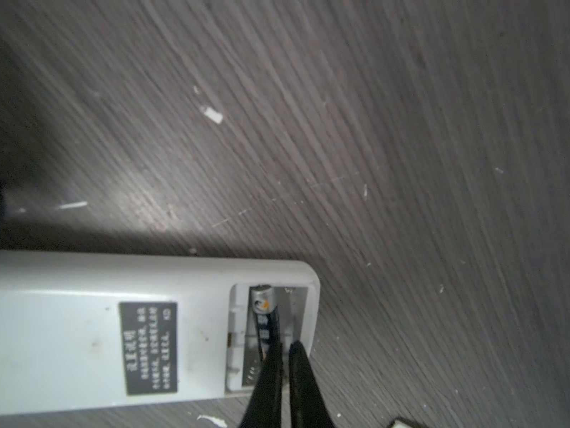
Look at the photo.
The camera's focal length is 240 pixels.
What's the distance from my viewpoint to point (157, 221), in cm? ~8.9 cm
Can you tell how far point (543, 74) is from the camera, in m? ~0.088 m
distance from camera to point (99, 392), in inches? ~3.3 in
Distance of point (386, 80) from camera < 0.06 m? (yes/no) no
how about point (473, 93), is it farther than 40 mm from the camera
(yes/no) yes
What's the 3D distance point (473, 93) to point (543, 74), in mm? ~28 mm
